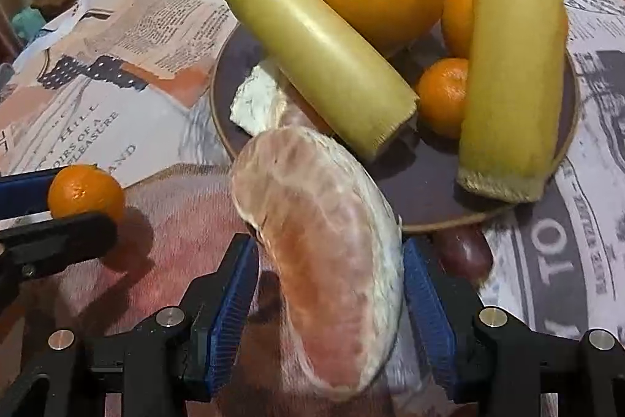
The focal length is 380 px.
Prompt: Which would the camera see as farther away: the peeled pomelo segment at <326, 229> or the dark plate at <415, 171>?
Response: dark plate

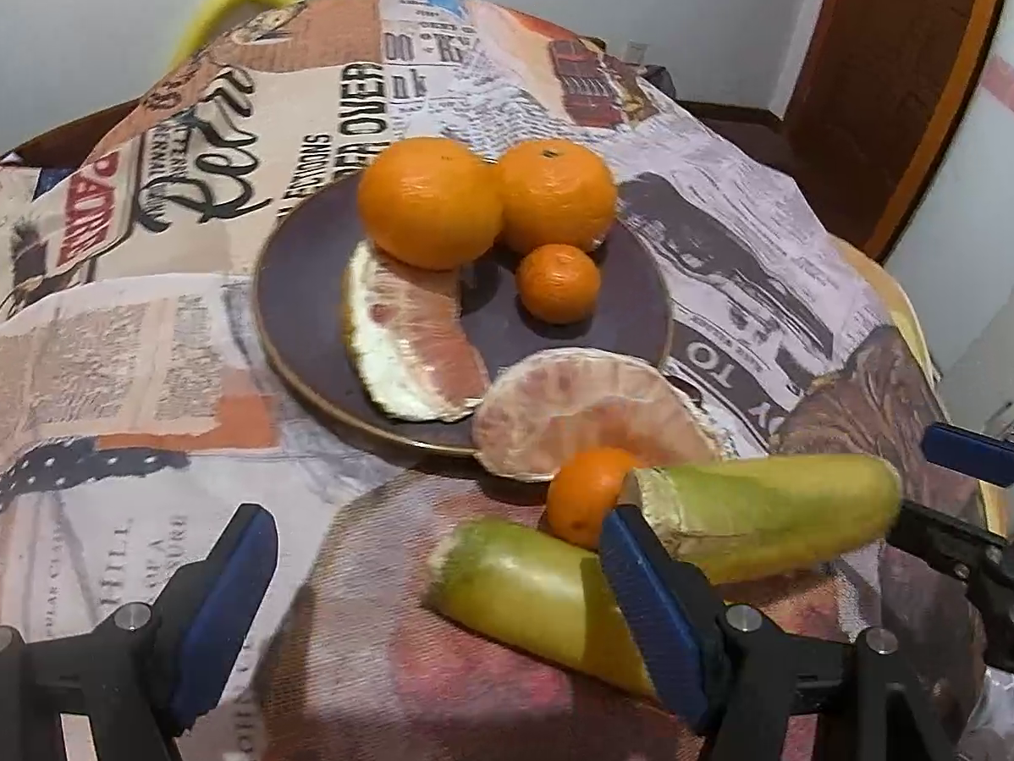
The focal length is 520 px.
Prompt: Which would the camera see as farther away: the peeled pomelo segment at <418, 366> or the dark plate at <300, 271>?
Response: dark plate

